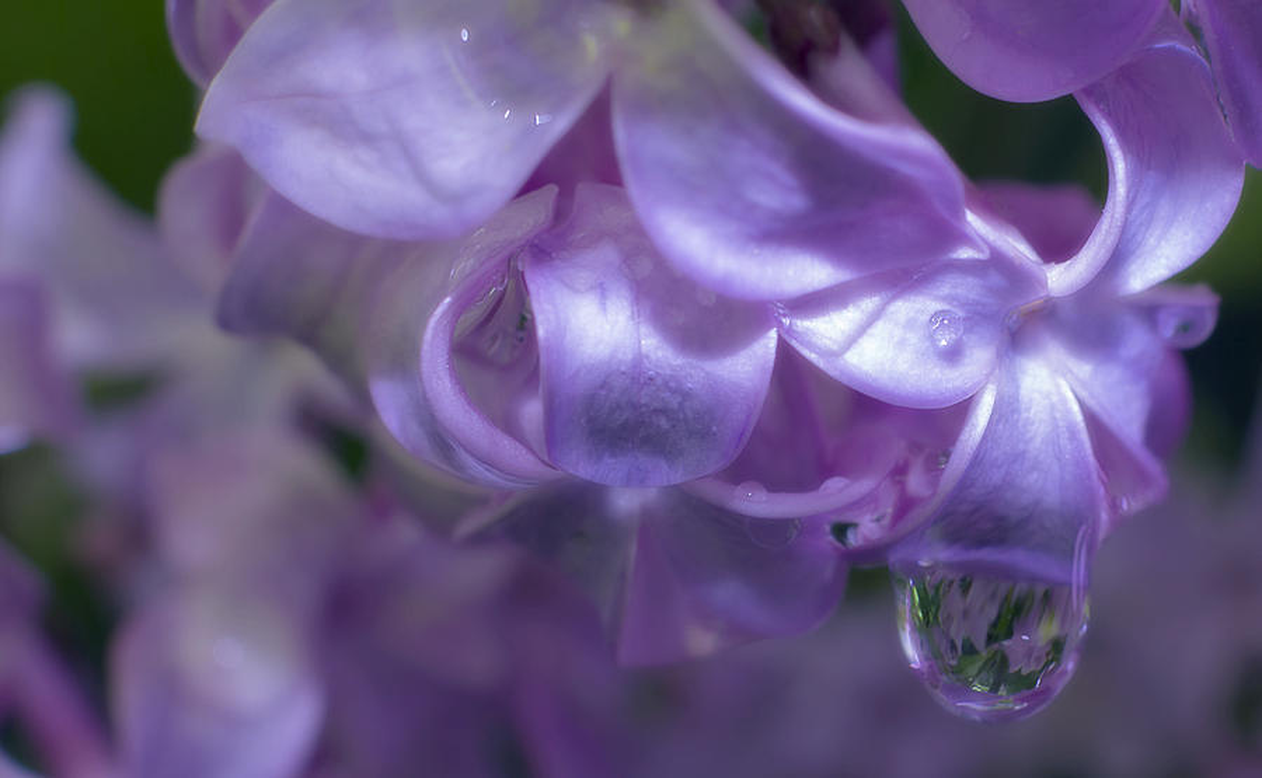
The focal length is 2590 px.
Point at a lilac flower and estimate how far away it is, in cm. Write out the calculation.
Location: (558, 435)
Endpoints: (267, 205), (839, 581)
Size in the image = √((839 - 267)² + (581 - 205)²) = 685 px
Physical size ≈ 1.3 cm
Distance = focal length × physical size / size in the image = 2590 × 1.3 / 685 = 4.9 cm
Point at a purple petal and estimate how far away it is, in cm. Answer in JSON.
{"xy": [679, 567], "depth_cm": 5.4}
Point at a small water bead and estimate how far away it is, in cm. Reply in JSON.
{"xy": [989, 641], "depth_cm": 5.1}
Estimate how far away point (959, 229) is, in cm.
4.7
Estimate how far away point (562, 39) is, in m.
0.048
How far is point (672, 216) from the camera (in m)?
0.046
